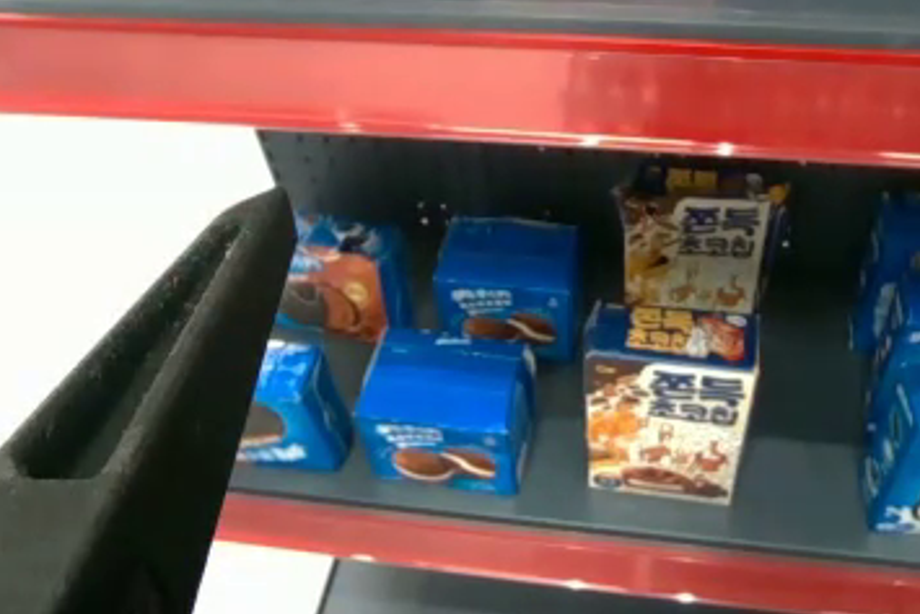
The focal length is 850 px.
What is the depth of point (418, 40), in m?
0.307
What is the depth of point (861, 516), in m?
0.586
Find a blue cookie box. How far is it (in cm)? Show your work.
Position in the image: (509, 265)
Opposite edges: (434, 288), (576, 288)
Apparent size = 576 - 434 = 142 px
True size: about 10.9 cm
Distance = focal length * true size / apparent size = 850 * 10.9 / 142 = 65.2 cm
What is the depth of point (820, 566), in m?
0.569
